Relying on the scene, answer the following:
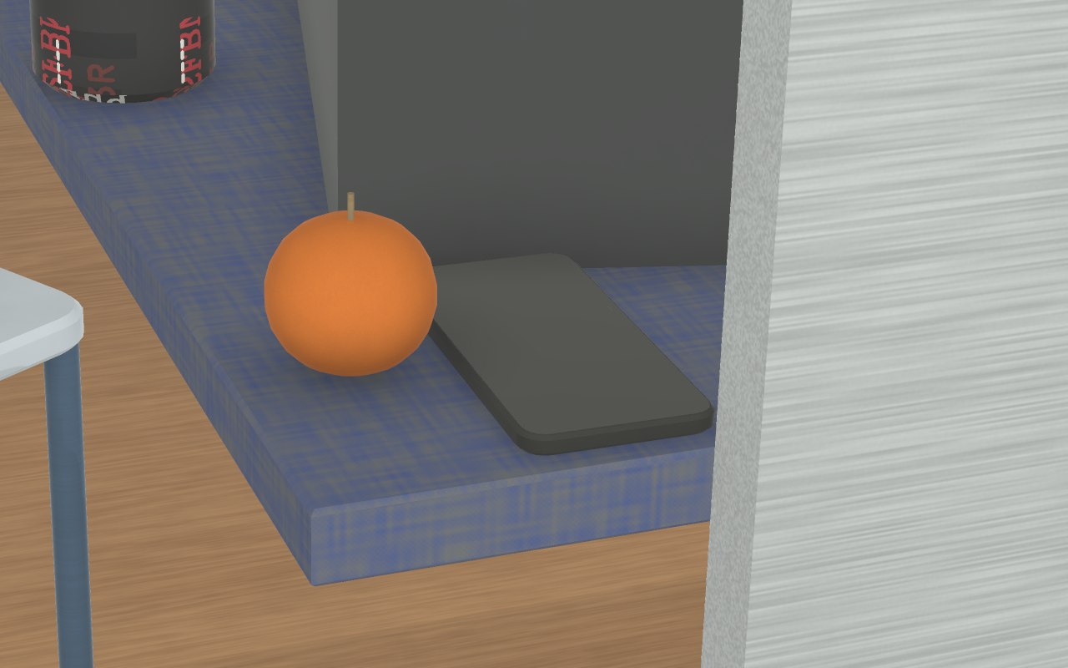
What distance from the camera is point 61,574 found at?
7.020 ft

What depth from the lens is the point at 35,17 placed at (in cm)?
125.9

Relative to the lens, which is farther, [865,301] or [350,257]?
[350,257]

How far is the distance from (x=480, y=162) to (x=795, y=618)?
53.9cm

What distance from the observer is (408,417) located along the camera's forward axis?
967 mm

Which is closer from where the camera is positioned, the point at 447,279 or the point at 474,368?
the point at 474,368

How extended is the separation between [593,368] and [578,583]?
164.6 centimetres

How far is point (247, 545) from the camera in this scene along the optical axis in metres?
2.668

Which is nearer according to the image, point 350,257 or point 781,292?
point 781,292

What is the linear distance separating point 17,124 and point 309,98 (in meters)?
2.545

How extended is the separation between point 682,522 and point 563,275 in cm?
14.7

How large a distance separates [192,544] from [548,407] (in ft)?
5.753

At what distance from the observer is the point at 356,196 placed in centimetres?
107.1

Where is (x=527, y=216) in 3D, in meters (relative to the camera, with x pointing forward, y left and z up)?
(1.084, 0.003, 0.047)

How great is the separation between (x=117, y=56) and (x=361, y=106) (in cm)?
23.0

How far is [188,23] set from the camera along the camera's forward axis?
1.255 meters

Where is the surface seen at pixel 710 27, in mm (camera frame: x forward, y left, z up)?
(1060, -70, 121)

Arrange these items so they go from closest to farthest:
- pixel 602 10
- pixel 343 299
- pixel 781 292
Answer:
1. pixel 781 292
2. pixel 343 299
3. pixel 602 10

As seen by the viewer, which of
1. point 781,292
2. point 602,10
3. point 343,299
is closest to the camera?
point 781,292

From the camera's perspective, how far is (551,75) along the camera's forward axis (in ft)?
3.477

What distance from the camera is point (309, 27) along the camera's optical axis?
1274 millimetres

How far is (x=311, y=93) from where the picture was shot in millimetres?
1274

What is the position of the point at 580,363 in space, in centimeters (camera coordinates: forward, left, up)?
(99.3, -1.7, -1.1)
